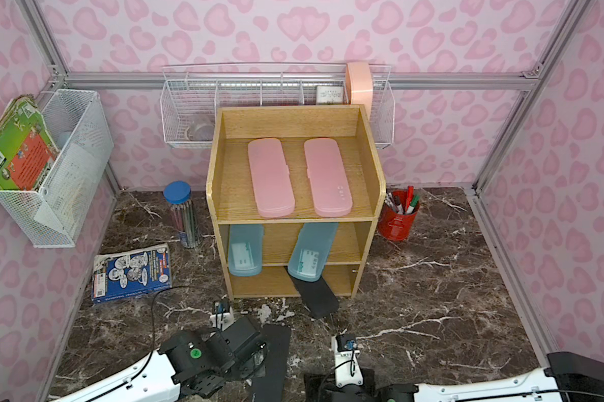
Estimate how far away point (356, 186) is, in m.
0.787
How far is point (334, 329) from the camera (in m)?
0.930
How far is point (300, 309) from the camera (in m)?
0.967
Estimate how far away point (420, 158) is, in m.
1.192
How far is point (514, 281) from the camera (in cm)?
103.7
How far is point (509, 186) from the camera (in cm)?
114.9
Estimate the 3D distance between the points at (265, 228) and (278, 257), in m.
0.085
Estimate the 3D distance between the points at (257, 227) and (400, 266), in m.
0.422
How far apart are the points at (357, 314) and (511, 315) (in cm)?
38.2
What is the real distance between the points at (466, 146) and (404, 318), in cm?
58.1
